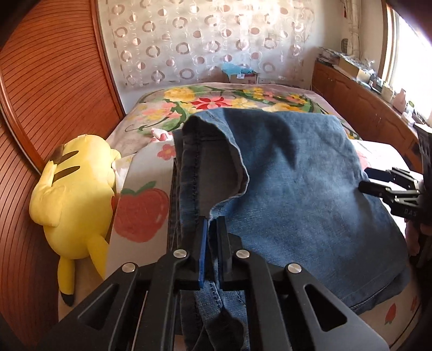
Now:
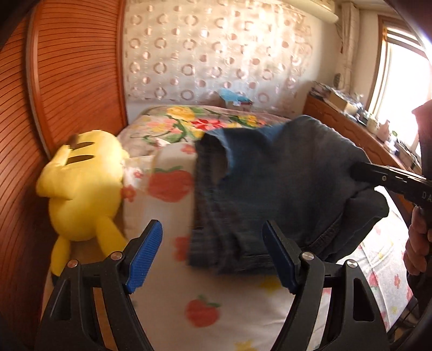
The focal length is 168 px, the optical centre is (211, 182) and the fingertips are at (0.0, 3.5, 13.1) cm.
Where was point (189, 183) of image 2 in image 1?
[163, 209]
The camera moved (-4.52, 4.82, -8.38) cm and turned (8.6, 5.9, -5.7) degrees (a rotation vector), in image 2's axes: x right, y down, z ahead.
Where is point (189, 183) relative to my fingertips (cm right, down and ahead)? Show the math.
In image 1: (163, 209)
Lens distortion: small
With the camera's turn undone = (163, 209) rotated by (-8.6, -5.9, 5.7) degrees = (138, 231)
Disparity in x = 138 - 189 = -51 px
Pixels from centre = 138 - 211 = -73 px
Depth = (focal length * move right - pixels from centre * move ahead) / disparity = (168 * (-4.52) - (-73) * (-8.38)) / (-51) = (-759.36 - 611.74) / (-51) = -1371.1 / (-51) = 26.9 cm
Right of the camera = (x - centre x) * depth / focal length = (189 - 211) * 26.9 / 168 = -3.5 cm
Down from the camera = (y - centre y) * depth / focal length = (183 - 182) * 26.9 / 168 = 0.2 cm
From the fingertips = (right, down, depth) - fingertips = (-3.5, 0.2, 26.9) - (0.0, 3.5, 13.1) = (-3.5, -3.3, 13.8) cm
Between the fingers? no
